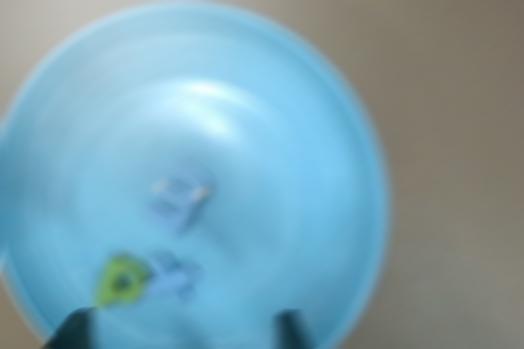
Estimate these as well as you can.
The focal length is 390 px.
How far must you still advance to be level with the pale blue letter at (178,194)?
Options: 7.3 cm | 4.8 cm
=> 4.8 cm
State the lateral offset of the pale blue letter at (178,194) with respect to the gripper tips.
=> 0.6 cm left
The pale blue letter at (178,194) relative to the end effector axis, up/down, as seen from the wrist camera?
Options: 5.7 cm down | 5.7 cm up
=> 5.7 cm up
